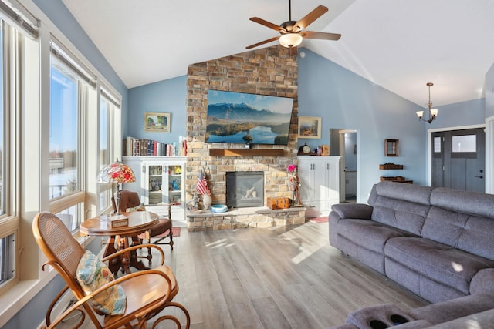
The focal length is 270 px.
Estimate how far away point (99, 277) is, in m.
1.58
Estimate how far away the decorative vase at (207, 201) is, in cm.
494.9
